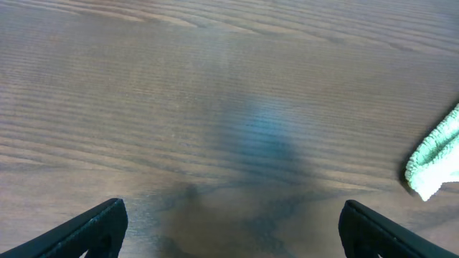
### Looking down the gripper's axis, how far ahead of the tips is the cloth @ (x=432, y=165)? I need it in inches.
It's 4.0 in.

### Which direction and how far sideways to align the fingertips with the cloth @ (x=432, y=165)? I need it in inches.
Close to 7.2 in to the right.

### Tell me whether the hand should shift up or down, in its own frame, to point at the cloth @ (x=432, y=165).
Move the gripper down.

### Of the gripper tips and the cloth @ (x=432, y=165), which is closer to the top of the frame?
The cloth @ (x=432, y=165) is nearer the top of the frame than the gripper tips.

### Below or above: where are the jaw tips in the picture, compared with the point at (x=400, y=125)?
The jaw tips appear below the point at (x=400, y=125) in the picture.

